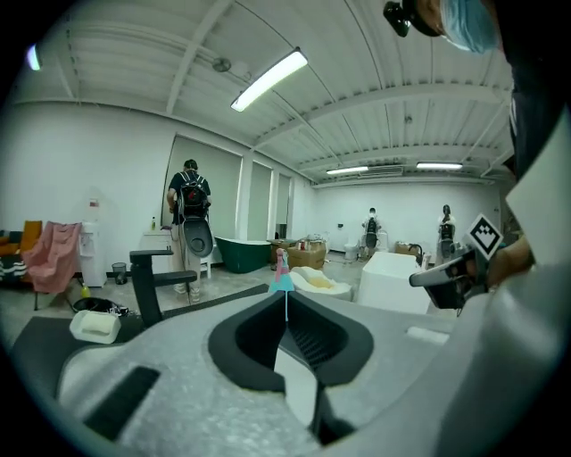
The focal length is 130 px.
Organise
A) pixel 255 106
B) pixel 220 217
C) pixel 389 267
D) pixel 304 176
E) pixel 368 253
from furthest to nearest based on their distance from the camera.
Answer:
pixel 304 176 > pixel 368 253 > pixel 220 217 > pixel 255 106 > pixel 389 267

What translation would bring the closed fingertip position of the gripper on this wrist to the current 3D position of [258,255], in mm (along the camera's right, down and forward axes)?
(-579, 572, 2588)

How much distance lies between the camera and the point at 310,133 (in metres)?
2.524

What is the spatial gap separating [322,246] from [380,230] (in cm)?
240.8

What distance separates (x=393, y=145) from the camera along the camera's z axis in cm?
233.0

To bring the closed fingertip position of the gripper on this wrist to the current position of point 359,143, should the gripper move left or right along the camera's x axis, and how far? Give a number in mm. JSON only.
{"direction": "right", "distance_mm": 1671}

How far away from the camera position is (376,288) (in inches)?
45.70

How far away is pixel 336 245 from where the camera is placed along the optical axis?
4.860 meters

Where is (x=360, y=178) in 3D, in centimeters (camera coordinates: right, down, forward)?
(251.2, -159.0, 406.8)

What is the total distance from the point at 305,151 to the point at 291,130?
123.7 centimetres

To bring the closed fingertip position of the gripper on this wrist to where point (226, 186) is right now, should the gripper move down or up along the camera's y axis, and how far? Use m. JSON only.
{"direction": "up", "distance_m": 0.909}

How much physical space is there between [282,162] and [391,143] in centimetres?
279.4

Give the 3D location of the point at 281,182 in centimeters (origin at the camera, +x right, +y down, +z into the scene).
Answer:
(-14.8, -136.7, 418.6)

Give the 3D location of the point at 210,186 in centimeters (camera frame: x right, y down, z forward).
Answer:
(-157.0, -81.1, 252.0)

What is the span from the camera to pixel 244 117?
81.83 inches

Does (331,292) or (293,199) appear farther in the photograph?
(293,199)

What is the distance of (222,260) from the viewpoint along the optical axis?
7.878ft

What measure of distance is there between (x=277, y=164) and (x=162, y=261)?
3627 millimetres

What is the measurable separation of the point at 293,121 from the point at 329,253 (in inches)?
162.77

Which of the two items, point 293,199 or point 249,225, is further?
point 293,199

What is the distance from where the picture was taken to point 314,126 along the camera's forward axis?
7.522 ft

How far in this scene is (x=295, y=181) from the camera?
4504mm

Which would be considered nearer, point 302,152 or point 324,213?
point 302,152

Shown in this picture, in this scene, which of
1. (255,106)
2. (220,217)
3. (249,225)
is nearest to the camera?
(255,106)

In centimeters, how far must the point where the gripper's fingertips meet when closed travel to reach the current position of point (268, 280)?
231.8

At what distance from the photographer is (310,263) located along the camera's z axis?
8.625ft

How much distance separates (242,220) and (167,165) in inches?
74.02
